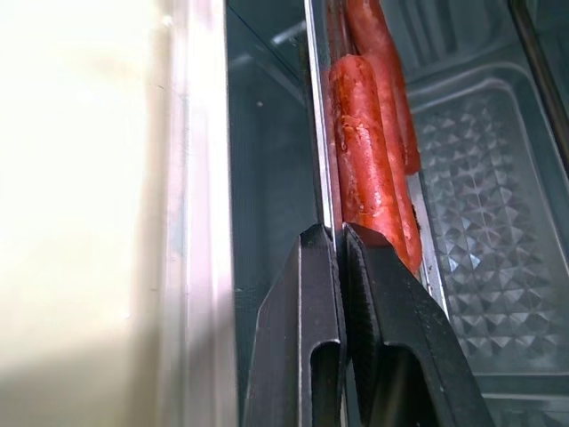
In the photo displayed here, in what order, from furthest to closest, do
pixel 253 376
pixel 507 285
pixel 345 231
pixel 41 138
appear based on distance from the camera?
pixel 507 285 > pixel 41 138 > pixel 345 231 > pixel 253 376

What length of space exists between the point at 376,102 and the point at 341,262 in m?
0.055

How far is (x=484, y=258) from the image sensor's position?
26.3cm

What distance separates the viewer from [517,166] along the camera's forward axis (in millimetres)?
261

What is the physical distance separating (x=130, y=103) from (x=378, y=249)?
13.1 cm

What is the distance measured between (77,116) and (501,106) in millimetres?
290

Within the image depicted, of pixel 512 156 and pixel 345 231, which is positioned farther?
pixel 512 156

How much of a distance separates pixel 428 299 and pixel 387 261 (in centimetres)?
1.1

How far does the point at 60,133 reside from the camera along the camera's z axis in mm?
137

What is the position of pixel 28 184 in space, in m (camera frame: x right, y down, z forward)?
(-0.088, -0.010, 0.122)

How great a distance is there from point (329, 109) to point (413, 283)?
65 millimetres

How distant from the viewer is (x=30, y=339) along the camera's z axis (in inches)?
4.33

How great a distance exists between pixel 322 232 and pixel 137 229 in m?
0.085

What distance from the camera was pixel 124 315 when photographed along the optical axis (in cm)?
13.1

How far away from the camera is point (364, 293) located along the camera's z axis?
67mm

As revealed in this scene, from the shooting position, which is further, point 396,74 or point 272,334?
point 396,74

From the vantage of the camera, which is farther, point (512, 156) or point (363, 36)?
point (512, 156)

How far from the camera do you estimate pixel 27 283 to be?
0.113 metres

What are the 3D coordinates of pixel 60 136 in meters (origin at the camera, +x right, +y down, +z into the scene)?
(-0.086, -0.030, 0.136)

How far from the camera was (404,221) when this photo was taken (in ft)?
0.344

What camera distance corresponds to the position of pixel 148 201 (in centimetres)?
14.3

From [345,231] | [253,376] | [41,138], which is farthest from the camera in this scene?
[41,138]

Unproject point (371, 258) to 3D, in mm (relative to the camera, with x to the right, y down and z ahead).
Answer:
(19, 9, 74)
